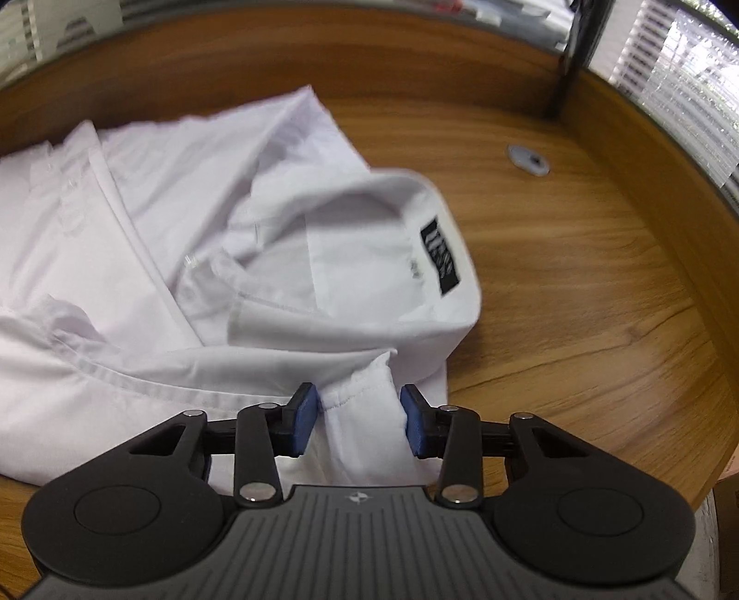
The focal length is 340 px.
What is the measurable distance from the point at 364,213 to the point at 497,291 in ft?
0.389

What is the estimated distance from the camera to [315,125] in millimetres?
329

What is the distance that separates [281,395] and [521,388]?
155 millimetres

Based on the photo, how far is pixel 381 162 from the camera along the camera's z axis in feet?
1.025

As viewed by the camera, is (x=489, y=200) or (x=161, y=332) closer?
(x=161, y=332)

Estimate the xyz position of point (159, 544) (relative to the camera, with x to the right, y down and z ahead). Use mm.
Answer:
(-31, 36, 35)

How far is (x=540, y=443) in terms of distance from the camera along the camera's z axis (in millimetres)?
75

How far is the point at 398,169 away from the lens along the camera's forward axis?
30.9 centimetres

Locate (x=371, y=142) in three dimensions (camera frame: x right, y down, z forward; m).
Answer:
(0.011, -0.181, 0.330)

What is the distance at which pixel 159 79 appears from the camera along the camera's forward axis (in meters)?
0.321

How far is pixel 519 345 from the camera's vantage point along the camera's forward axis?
0.724ft

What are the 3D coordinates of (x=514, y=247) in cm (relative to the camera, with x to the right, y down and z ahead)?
(13.5, -5.6, 27.1)

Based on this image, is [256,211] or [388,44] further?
[388,44]

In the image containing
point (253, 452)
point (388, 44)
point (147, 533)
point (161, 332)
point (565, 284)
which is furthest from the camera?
point (388, 44)

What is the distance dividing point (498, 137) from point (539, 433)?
42.9 cm

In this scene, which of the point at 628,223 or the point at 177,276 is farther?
the point at 628,223

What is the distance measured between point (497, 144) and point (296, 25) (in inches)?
12.42

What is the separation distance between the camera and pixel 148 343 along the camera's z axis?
0.176 m

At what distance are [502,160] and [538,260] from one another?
15.9cm

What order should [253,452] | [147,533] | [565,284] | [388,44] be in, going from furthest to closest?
[388,44]
[565,284]
[253,452]
[147,533]

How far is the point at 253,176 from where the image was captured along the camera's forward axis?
0.884 ft

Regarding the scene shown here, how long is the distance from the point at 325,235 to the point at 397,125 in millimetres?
215

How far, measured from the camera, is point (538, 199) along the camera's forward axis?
0.316m
